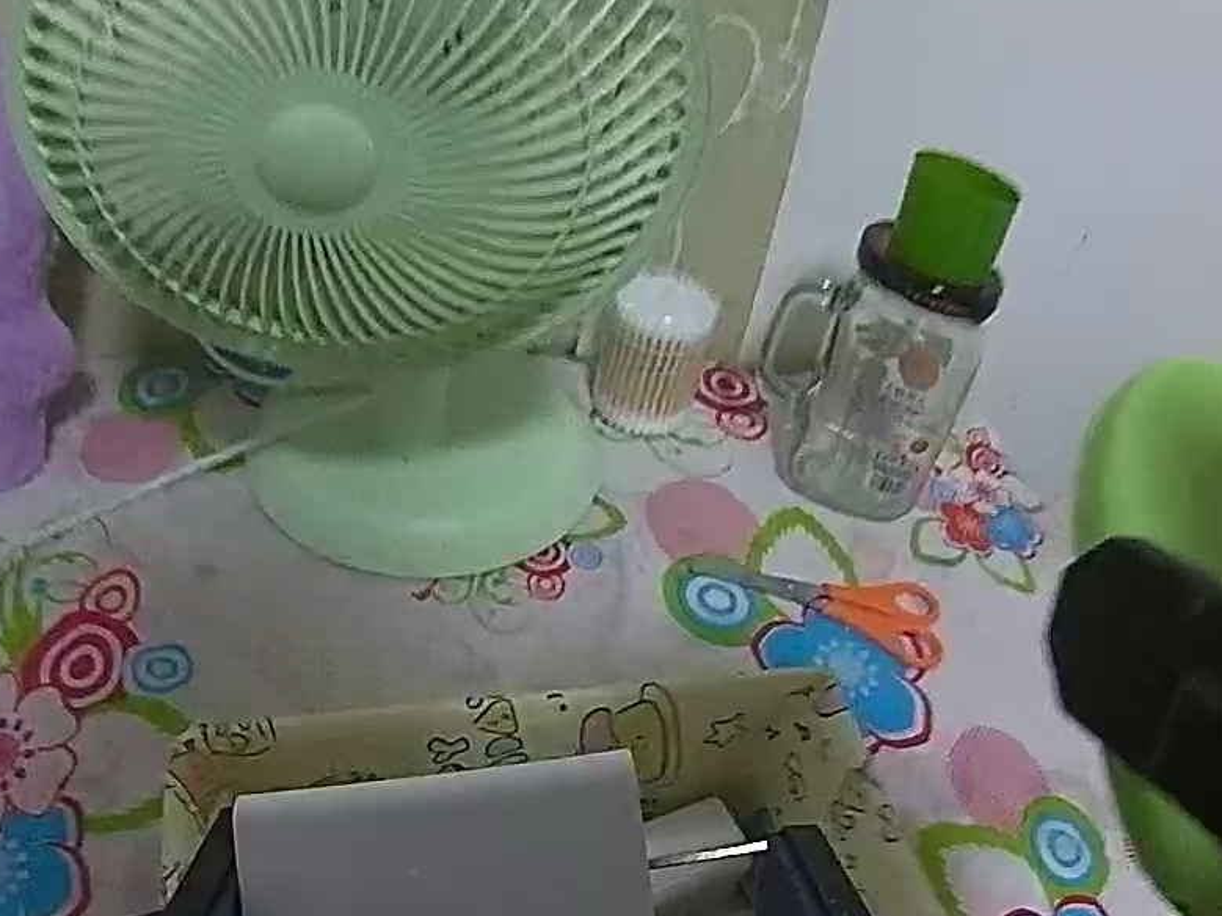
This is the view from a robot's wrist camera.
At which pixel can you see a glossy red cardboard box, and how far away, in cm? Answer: Not in frame
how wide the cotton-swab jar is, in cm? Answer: 6
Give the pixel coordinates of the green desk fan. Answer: (363, 162)
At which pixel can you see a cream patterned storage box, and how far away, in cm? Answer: (504, 734), 27 cm
